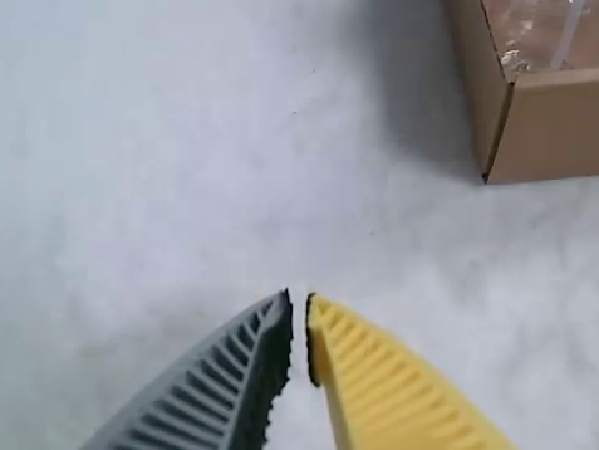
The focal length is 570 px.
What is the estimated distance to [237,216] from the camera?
0.210 metres

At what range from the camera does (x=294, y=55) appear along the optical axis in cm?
24.2

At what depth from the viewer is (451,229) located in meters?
0.193

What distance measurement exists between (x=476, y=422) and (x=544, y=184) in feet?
0.419

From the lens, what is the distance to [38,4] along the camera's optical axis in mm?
283

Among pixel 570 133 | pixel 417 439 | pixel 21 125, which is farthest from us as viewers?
pixel 21 125

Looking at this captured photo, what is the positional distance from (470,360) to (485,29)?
0.104 meters

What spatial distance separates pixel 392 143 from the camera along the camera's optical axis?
0.213 m

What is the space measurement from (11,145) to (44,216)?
42 mm

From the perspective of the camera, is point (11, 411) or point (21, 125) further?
point (21, 125)

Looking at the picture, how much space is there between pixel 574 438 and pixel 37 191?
0.679 ft

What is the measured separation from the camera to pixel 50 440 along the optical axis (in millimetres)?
184

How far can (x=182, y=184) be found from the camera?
0.722 feet

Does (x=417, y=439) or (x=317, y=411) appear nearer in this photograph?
(x=417, y=439)

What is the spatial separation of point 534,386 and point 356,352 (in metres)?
0.082

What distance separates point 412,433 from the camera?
0.090m

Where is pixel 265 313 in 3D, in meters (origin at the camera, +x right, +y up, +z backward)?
(-0.007, -0.020, -0.127)

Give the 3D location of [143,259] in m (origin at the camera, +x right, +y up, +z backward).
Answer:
(-0.056, -0.012, -0.208)

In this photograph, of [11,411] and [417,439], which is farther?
[11,411]

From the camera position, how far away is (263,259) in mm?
200

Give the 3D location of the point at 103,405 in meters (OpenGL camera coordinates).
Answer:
(-0.062, -0.057, -0.186)

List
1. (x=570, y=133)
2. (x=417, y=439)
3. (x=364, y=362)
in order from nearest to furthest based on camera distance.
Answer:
(x=417, y=439) < (x=364, y=362) < (x=570, y=133)
